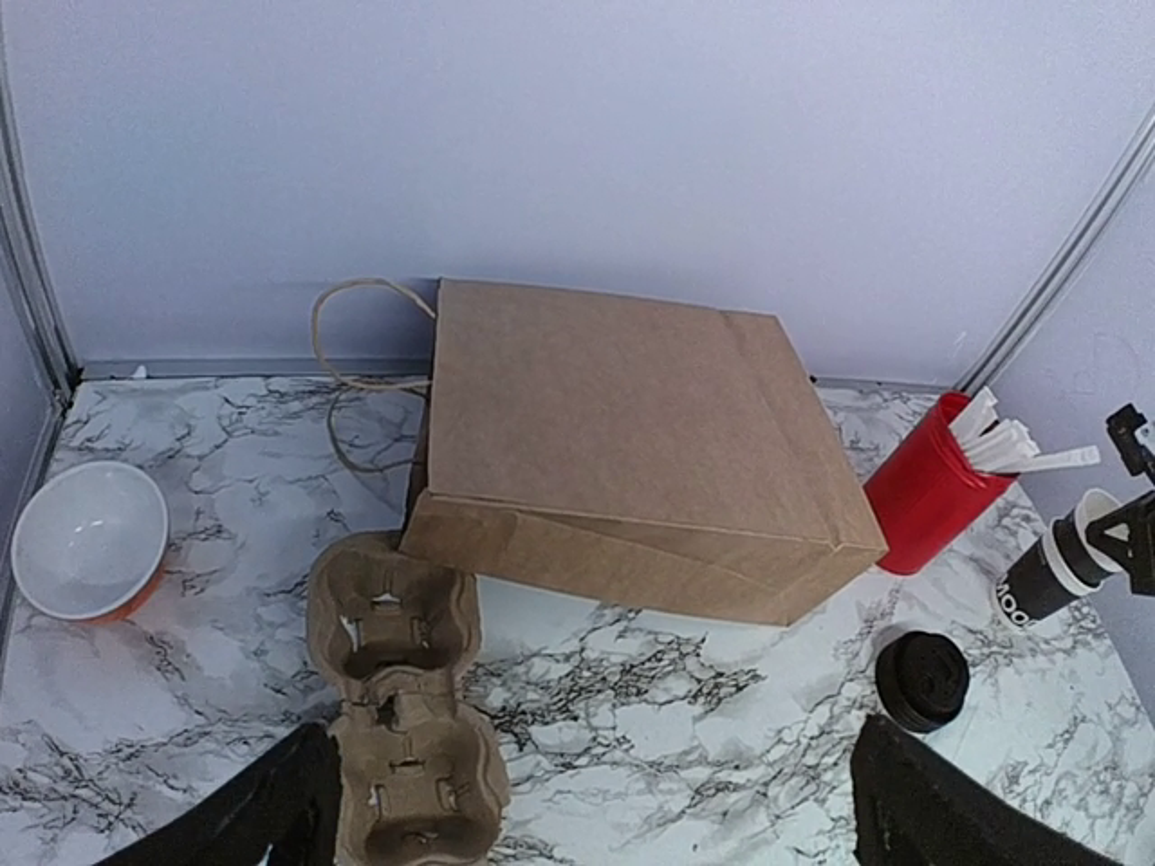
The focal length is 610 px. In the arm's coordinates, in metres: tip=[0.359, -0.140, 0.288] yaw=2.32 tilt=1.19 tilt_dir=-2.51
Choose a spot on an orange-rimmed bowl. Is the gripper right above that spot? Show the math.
Orange-rimmed bowl: pixel (91, 540)
Where the gripper would land: (457, 856)
Gap right in the image ≈ -0.283 m
Gap up in the image ≈ 0.147 m
Image right, in the arm's axes = (cos(yaw), sin(yaw)) = (cos(2.32), sin(2.32)) = (-0.681, 0.732)
Image up, in the arm's axes = (-sin(yaw), cos(yaw)) = (-0.732, -0.681)
Move = gap right × image right + gap up × image up = -0.283 × (-0.681, 0.732) + 0.147 × (-0.732, -0.681) = (0.085, -0.307) m
Goal = tip + move = (0.359, -0.140) + (0.085, -0.307) = (0.444, -0.447) m
Distance to move = √(0.085² + (-0.307)²) = 0.319 m
Lined up (within 0.02 m)? 0.319 ≥ 0.02, so no
